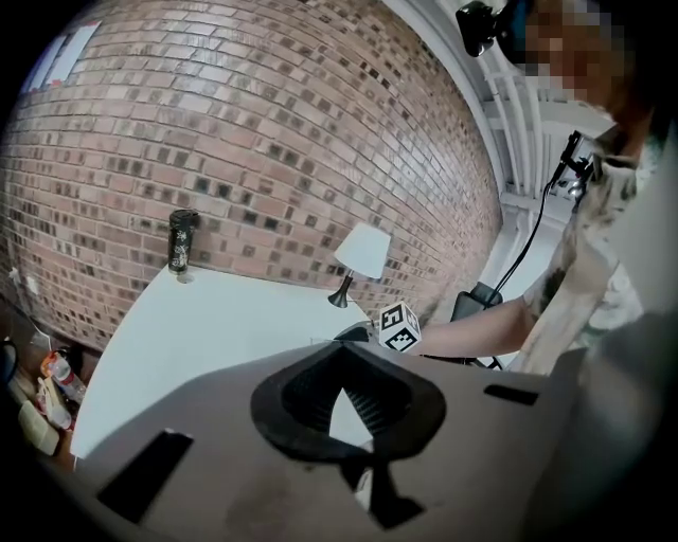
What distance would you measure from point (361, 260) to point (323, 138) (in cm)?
48.5

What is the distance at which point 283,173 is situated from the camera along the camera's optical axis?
0.49m

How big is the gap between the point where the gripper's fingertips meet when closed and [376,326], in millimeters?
251

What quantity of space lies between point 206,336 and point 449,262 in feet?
5.82

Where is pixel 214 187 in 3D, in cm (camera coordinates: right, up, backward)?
(-40.8, 26.2, -40.8)

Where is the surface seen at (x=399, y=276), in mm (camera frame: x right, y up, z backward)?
(409, -58, -1060)

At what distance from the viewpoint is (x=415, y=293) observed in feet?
4.22

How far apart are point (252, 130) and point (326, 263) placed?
0.59 meters

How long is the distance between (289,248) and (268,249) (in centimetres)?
8.4

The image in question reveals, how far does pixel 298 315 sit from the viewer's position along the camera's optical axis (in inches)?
20.37

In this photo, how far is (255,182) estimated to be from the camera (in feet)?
1.52

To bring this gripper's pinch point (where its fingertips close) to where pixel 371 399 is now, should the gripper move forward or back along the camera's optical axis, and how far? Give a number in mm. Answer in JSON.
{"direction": "back", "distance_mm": 35}

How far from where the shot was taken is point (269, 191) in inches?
19.60

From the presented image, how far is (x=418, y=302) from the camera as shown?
1.40 metres

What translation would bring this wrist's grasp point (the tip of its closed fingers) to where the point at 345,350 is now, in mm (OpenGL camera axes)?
(-4, 0, 13)

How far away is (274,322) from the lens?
17.31 inches

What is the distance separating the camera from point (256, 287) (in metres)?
0.55

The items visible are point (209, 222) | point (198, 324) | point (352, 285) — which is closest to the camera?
point (198, 324)

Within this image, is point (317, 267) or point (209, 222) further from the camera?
point (317, 267)

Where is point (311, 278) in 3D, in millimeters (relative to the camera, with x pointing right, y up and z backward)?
(-132, -49, -733)

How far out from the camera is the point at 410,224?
894mm

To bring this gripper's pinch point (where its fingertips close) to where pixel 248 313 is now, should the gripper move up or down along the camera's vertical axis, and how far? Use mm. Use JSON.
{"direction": "down", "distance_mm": 79}

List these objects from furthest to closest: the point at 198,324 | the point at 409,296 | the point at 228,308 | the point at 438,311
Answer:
the point at 438,311 > the point at 409,296 > the point at 228,308 > the point at 198,324

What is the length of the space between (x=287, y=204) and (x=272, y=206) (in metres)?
0.05

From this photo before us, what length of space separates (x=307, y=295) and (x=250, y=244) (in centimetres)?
31.1

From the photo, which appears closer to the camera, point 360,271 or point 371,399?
point 371,399

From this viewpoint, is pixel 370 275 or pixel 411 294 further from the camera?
pixel 411 294
